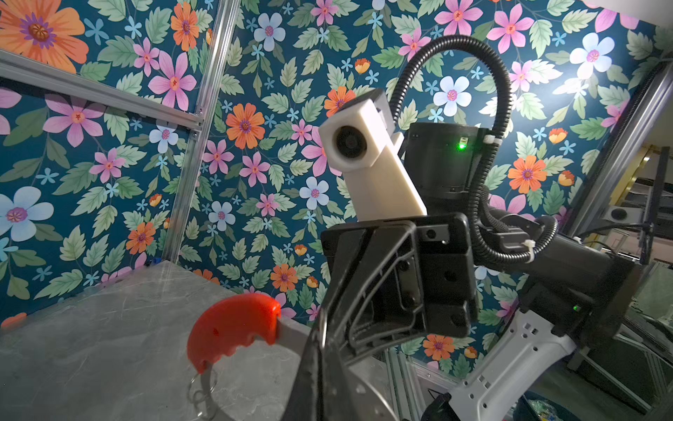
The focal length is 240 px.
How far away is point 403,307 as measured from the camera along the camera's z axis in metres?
0.144

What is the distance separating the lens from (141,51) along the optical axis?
1.546ft

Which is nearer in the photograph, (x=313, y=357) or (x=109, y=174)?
(x=313, y=357)

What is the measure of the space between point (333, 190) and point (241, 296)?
563 mm

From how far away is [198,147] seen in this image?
27.39 inches

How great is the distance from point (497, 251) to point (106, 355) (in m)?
0.607

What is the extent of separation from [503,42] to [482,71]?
7.0cm

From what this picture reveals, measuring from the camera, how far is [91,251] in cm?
51.6

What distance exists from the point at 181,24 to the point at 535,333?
878 millimetres

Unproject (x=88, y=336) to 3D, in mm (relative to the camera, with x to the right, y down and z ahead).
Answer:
(-428, 211, 428)

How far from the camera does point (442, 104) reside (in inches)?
23.61

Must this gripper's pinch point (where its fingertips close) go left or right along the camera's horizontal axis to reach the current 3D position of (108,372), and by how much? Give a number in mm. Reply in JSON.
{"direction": "left", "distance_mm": 354}

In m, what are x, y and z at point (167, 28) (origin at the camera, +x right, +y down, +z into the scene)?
(-0.334, -0.372, 0.506)

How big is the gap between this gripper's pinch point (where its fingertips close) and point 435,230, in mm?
100

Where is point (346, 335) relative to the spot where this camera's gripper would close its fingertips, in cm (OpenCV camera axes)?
(1.2, 0.3, 1.5)

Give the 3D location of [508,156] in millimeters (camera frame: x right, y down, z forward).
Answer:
(474, -134, 597)

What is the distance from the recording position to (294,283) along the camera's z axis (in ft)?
2.418

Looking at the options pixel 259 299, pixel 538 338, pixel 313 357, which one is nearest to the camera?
pixel 313 357

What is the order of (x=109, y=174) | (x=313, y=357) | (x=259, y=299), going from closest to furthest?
(x=313, y=357), (x=259, y=299), (x=109, y=174)

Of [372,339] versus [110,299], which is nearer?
[372,339]

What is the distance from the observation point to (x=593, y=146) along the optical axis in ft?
1.859

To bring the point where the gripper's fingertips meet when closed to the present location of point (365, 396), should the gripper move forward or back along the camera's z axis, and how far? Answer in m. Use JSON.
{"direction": "back", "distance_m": 0.030}

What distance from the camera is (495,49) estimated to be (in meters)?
0.566

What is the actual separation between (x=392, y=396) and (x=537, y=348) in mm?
349

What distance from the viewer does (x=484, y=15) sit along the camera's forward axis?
560 millimetres

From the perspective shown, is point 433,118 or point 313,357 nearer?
point 313,357

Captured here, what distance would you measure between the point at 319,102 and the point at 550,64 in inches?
21.94
